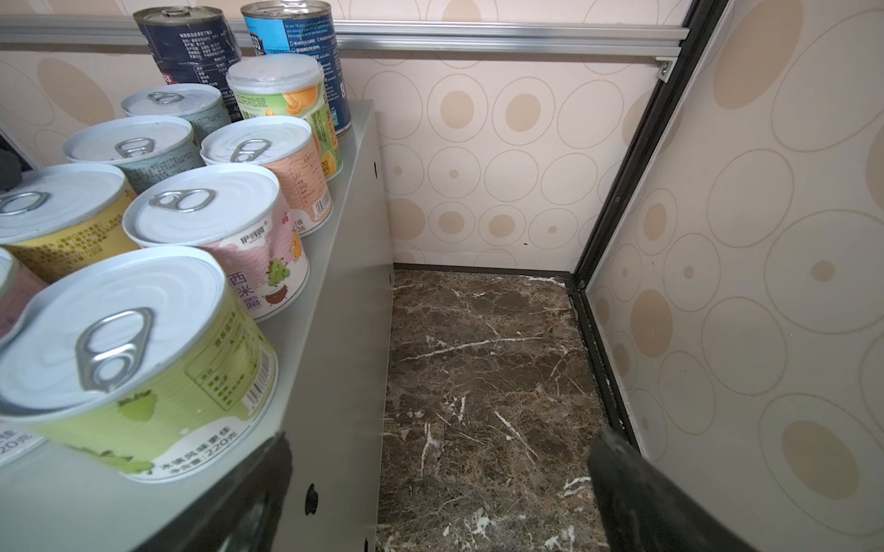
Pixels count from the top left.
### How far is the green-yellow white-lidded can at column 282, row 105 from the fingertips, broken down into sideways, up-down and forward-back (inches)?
4.9 to the left / 3.6 up / 8.5 forward

